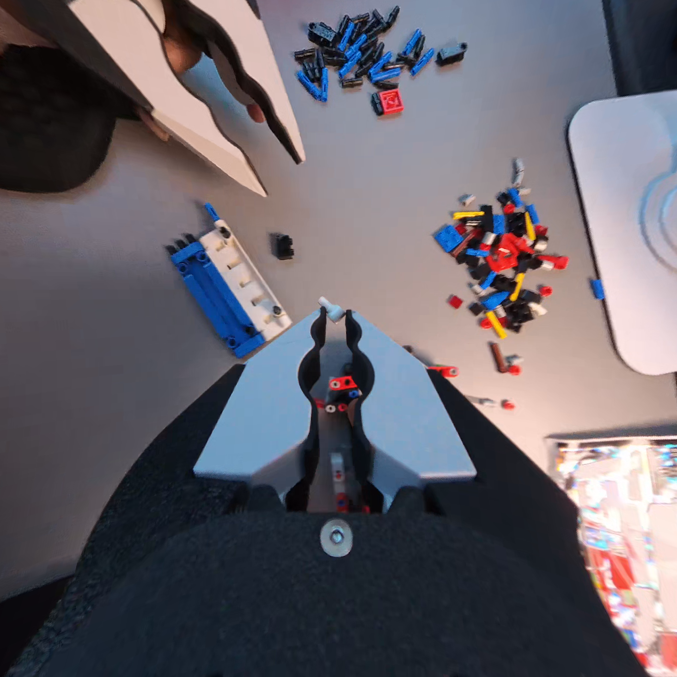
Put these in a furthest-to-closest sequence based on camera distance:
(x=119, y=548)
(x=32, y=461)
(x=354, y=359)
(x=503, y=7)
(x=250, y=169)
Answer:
1. (x=503, y=7)
2. (x=32, y=461)
3. (x=250, y=169)
4. (x=354, y=359)
5. (x=119, y=548)

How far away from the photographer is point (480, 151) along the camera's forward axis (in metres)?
0.229

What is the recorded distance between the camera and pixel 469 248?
0.223 meters

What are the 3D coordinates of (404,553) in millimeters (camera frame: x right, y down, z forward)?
(11, 36, 48)

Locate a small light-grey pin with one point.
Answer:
(331, 311)

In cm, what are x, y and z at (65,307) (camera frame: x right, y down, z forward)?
(-19.8, -2.2, 20.6)

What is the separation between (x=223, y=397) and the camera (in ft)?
0.272

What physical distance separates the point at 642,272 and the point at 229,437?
322 mm

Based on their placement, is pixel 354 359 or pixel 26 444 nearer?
pixel 354 359

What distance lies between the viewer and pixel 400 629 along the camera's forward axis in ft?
0.131

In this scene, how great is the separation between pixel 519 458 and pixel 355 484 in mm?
158

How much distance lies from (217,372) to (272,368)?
0.135 meters

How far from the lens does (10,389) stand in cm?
20.1

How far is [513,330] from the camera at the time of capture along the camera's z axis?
21.9 cm

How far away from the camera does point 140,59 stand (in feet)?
0.434

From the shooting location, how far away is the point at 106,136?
0.681 feet

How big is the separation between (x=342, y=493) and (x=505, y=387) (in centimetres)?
14.6

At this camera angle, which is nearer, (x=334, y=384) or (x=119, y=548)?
(x=119, y=548)
